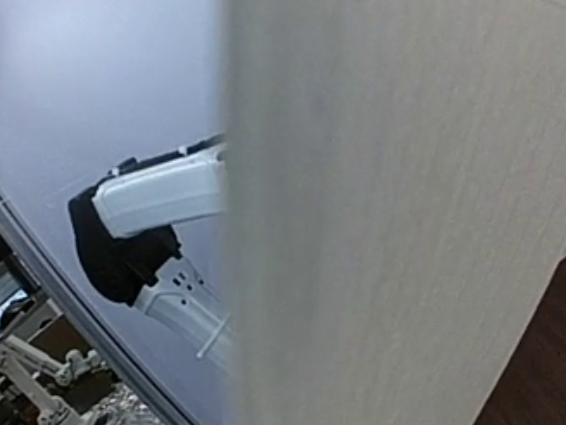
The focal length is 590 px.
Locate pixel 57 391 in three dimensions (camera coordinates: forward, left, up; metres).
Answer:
(1.347, 0.564, -0.446)

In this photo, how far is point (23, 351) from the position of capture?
1.32 metres

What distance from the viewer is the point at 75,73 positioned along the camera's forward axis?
29.17 inches

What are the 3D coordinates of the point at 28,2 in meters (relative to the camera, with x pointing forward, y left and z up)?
(0.719, 0.354, 0.282)

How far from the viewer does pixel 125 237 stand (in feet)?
1.86

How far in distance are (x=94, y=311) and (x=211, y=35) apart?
0.42m

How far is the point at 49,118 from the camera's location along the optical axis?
0.76m

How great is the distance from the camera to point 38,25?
0.73m

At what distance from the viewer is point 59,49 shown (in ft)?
2.41

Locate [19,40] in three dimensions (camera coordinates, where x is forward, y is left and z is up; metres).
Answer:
(0.731, 0.366, 0.232)

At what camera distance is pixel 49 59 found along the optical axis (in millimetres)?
737

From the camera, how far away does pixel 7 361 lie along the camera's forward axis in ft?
4.32

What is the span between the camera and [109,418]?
44.53 inches
